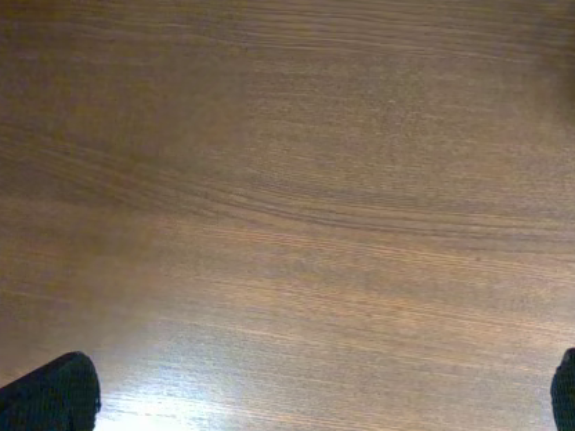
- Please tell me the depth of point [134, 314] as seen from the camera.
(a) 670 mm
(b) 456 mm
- b
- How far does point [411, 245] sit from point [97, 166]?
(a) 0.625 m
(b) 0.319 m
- b
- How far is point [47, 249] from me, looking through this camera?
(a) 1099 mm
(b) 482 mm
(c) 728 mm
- b
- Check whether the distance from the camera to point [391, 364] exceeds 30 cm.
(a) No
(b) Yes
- b
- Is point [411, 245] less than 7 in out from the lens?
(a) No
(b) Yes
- a
